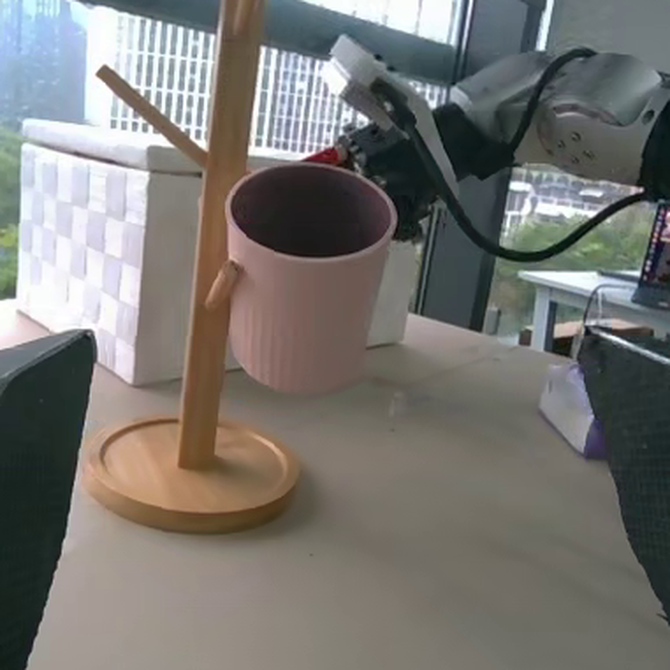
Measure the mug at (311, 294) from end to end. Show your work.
Physical size ≈ 12.1 cm
Endpoints: (311, 164), (311, 393)
Size in the image = 393 − 164 = 229 px
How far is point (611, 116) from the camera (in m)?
0.366
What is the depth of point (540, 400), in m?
0.642
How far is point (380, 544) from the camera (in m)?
0.374
